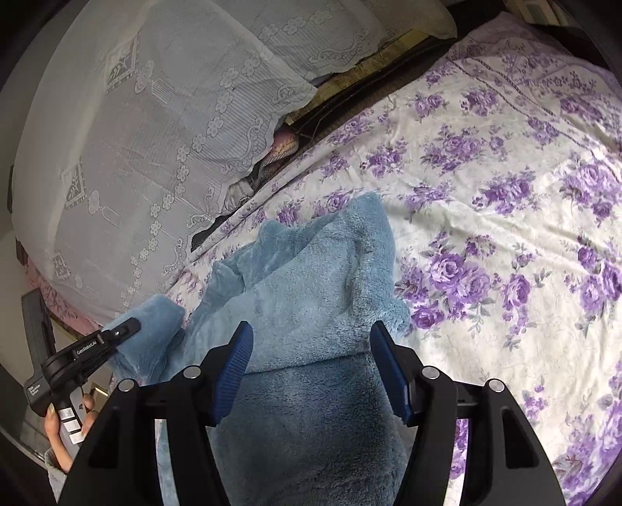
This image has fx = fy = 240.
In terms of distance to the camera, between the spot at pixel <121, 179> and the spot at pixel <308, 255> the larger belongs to the spot at pixel <121, 179>.
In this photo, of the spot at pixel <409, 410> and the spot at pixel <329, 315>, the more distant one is the spot at pixel <329, 315>.
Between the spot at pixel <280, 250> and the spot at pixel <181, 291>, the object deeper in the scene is the spot at pixel <181, 291>.
